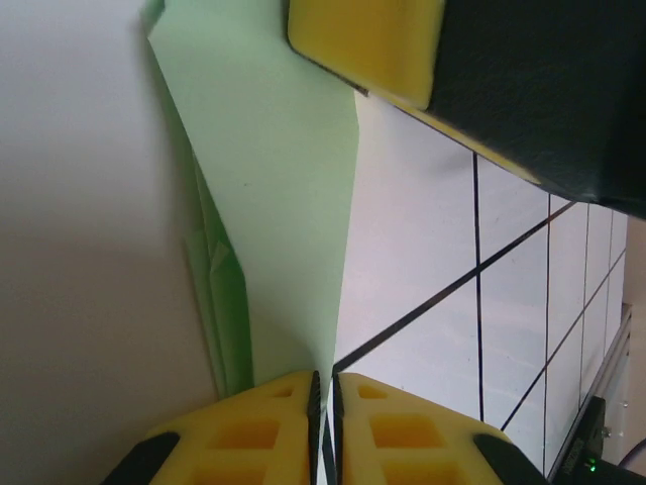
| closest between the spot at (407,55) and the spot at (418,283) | the spot at (407,55) |
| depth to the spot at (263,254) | 88 millimeters |
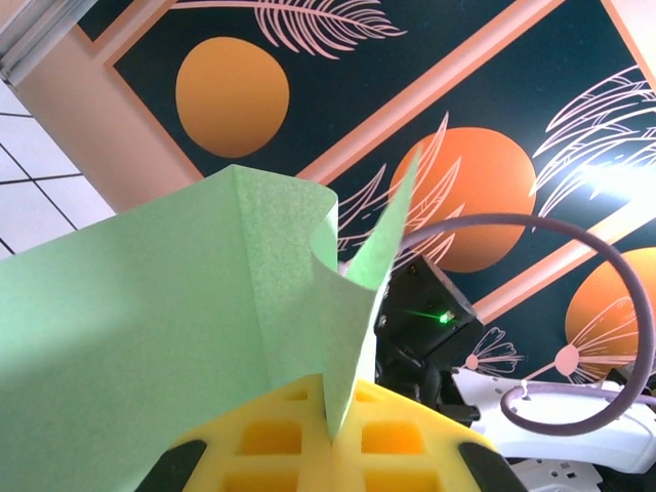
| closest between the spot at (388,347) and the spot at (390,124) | the spot at (388,347) |
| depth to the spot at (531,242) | 651 millimeters |
